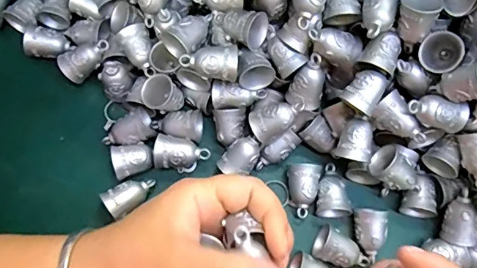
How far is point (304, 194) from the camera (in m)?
0.308
